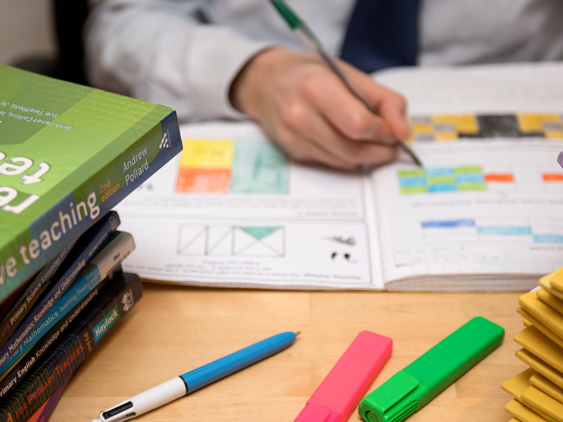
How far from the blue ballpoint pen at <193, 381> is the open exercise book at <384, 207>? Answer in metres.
Approximately 0.196 m.

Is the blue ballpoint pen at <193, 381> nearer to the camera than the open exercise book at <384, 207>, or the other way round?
It looks like the blue ballpoint pen is nearer.

